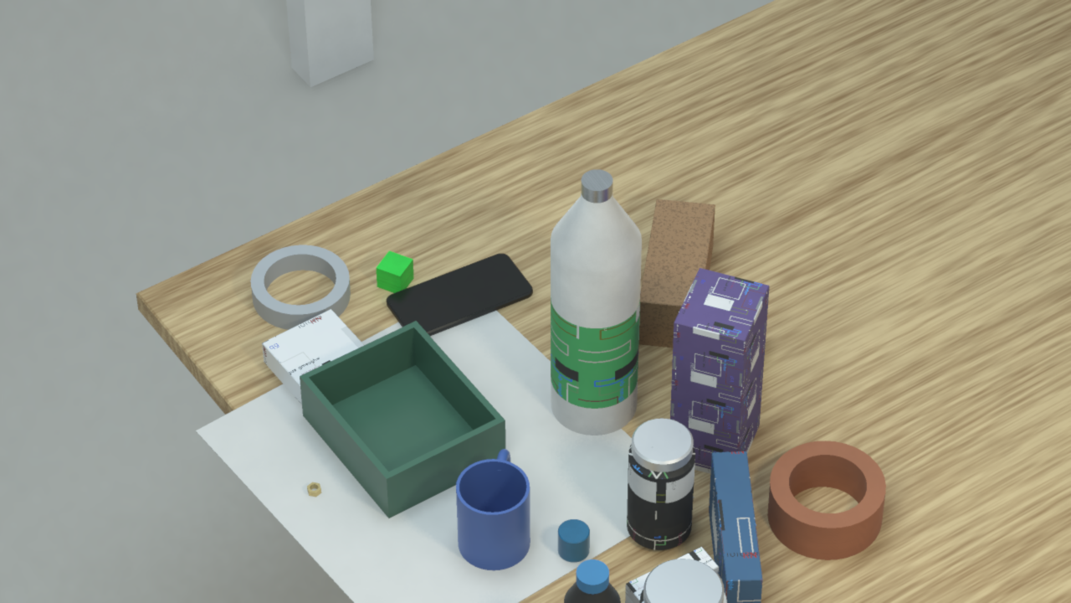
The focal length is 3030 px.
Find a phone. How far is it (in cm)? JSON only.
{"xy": [461, 295], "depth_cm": 318.4}
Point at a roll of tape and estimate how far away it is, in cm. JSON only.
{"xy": [294, 263], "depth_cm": 321.6}
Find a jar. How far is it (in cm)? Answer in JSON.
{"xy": [660, 484], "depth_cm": 287.2}
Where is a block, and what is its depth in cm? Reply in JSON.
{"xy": [394, 272], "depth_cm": 318.1}
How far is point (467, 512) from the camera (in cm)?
288.5
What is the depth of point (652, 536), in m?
2.928
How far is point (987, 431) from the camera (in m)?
3.058
